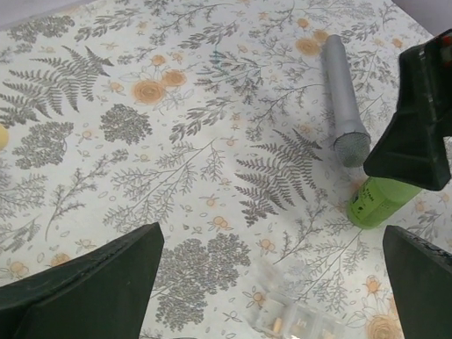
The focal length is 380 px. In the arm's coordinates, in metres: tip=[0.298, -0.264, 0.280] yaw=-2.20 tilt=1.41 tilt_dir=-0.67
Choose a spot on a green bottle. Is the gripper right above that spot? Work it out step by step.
Green bottle: pixel (384, 195)
Where the gripper would land: (212, 336)
Error right in the image ≈ 0.163 m
Error up in the image ≈ 0.135 m
Image right, in the arm's axes = (cos(yaw), sin(yaw)) = (cos(-2.20), sin(-2.20)) = (-0.589, -0.808)
Image up, in the arm's axes = (-sin(yaw), cos(yaw)) = (0.808, -0.589)
Move = error right * image right + error up * image up = 0.163 * (-0.589, -0.808) + 0.135 * (0.808, -0.589) = (0.013, -0.211) m
Target = tip + move = (0.298, -0.264) + (0.013, -0.211) = (0.311, -0.475) m
Distance to move = sqrt(0.013^2 + (-0.211)^2) = 0.211 m
Lined up (within 0.02 m)? 0.211 >= 0.02, so no
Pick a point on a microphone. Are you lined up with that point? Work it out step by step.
Microphone: pixel (353, 138)
Where the gripper would land: (212, 336)
Error right in the image ≈ 0.154 m
Error up in the image ≈ 0.234 m
Image right, in the arm's axes = (cos(yaw), sin(yaw)) = (cos(-2.20), sin(-2.20)) = (-0.589, -0.808)
Image up, in the arm's axes = (-sin(yaw), cos(yaw)) = (0.808, -0.589)
Move = error right * image right + error up * image up = 0.154 * (-0.589, -0.808) + 0.234 * (0.808, -0.589) = (0.098, -0.262) m
Target = tip + move = (0.298, -0.264) + (0.098, -0.262) = (0.396, -0.526) m
Distance to move = sqrt(0.098^2 + (-0.262)^2) = 0.280 m
Lined up (within 0.02 m)? 0.280 >= 0.02, so no
